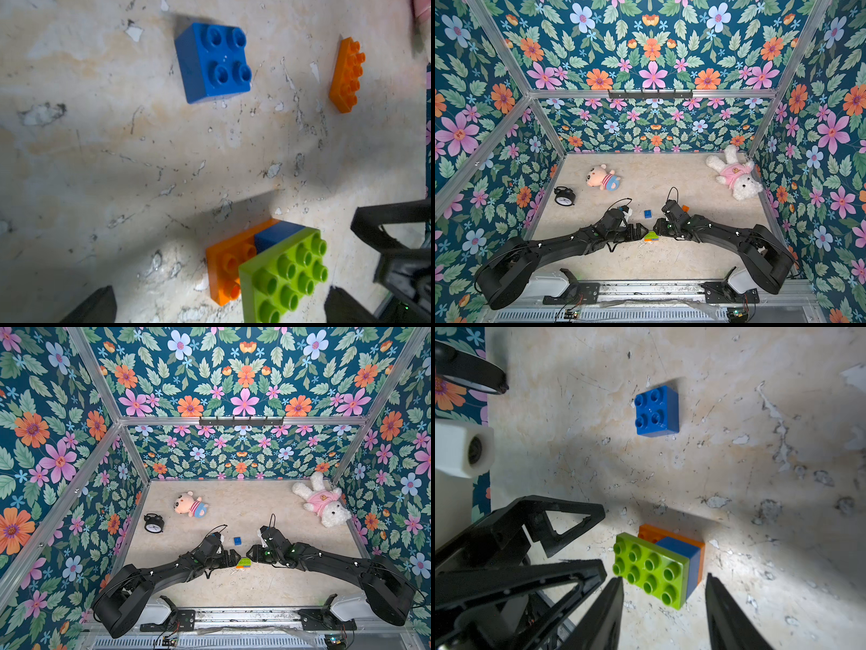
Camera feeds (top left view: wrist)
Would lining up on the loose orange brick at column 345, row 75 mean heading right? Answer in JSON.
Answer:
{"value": true}
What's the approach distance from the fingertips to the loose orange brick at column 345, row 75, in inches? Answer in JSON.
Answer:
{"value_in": 6.9}
